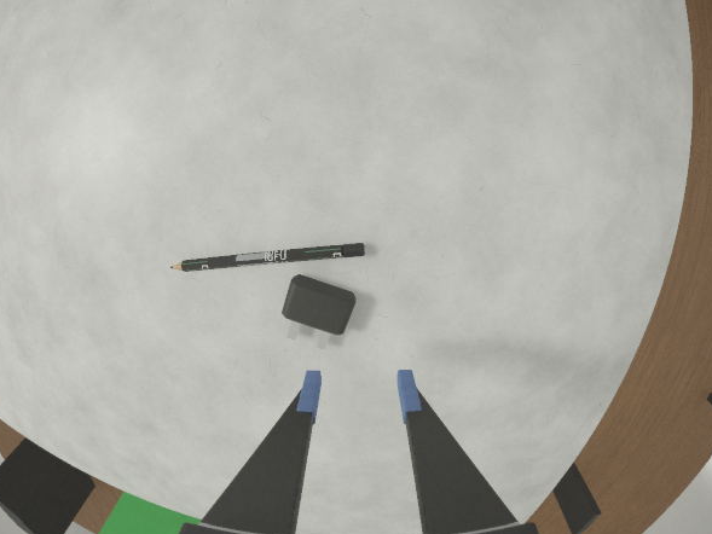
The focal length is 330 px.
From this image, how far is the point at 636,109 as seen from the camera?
0.574ft

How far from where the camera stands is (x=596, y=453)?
1.540m

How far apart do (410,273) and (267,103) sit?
0.145 meters

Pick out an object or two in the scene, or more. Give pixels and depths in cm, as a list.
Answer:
- pencil [272,257]: 21.1 cm
- charger [317,307]: 21.3 cm

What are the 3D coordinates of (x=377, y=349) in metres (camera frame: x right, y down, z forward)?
(0.016, 0.061, 0.240)

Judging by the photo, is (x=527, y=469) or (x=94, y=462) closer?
(x=527, y=469)

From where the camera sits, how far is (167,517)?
81.6cm

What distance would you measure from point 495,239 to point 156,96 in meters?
0.257

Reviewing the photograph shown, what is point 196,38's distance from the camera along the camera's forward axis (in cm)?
17.2

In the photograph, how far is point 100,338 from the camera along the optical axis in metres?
0.248

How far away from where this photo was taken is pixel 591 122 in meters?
0.183

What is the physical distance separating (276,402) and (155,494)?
30.5 centimetres

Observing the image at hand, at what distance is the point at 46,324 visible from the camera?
0.815ft

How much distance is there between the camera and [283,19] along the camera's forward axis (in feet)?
0.557

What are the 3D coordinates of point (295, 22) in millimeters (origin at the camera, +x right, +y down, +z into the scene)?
(-38, -156, 170)

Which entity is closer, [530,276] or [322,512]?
[530,276]

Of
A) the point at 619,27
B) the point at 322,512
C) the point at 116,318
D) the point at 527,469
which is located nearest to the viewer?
the point at 619,27

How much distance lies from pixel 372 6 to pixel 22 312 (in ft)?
1.512
